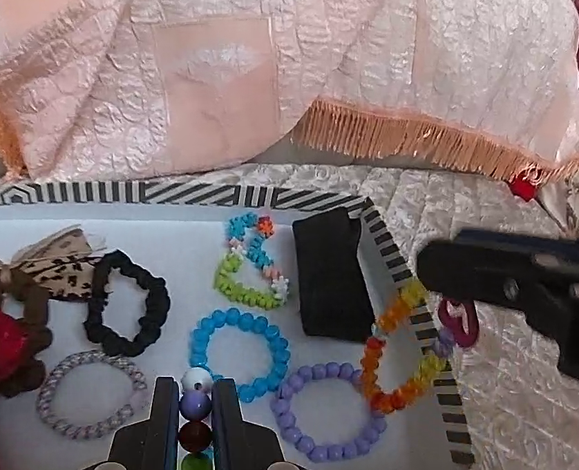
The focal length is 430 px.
point column 86, row 289 vs point column 410, row 94 nearer camera = Point column 86, row 289
point column 110, row 332 range from camera = 219 mm
viewer distance to point column 445, row 286 = 134 mm
point column 7, row 112 → point column 86, row 289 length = 192 mm
